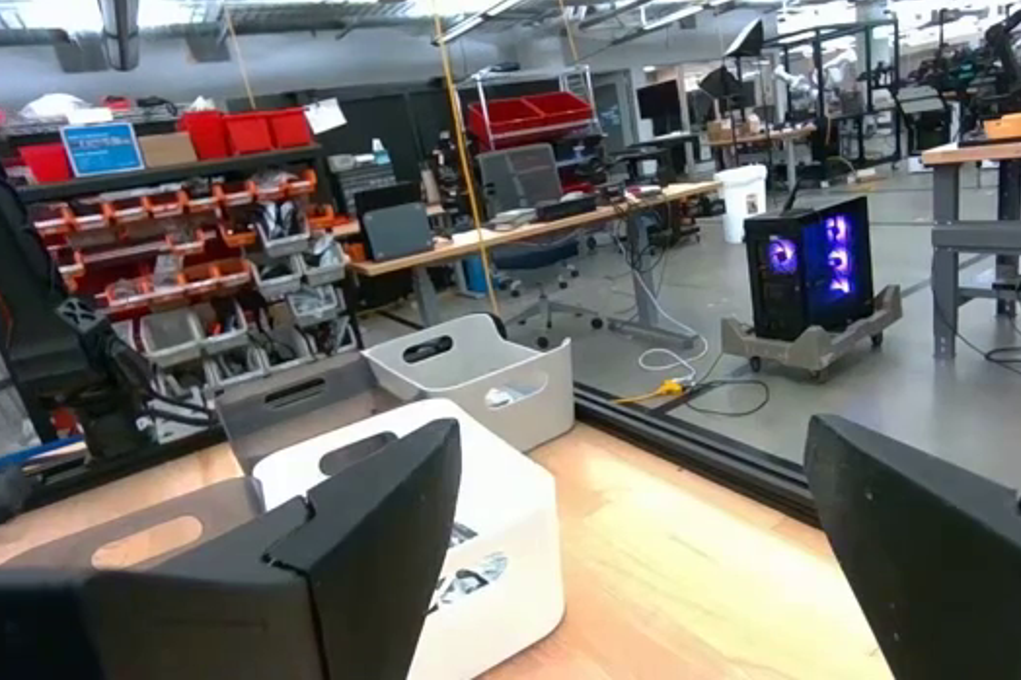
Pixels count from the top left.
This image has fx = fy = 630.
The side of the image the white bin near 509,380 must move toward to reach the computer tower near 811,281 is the right.
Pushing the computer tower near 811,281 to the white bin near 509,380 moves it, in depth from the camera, closer
